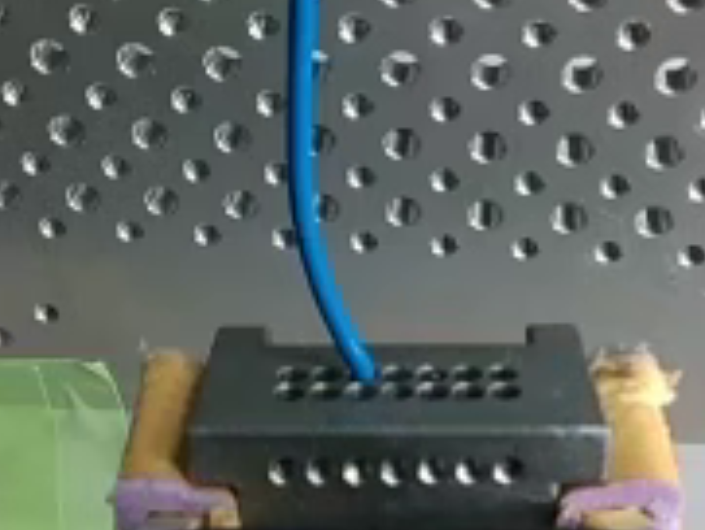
In this image, the depth of pixel (418, 489) is roughly 11.2 cm.
The distance from the camera to pixel (99, 153) is 28.2 cm.
Pixel (185, 138) lies at roughly 27.6 cm from the camera.
Relative to the camera, pixel (149, 231) sits at a depth of 29.7 cm.
In this image, the depth of pixel (403, 489) is roughly 11.2 cm.
A string stretched from pixel (149, 231) to pixel (364, 461) would measure 19.4 cm.
Measured in 3D, the distance from pixel (403, 489) to pixel (99, 153) is 18.8 cm.
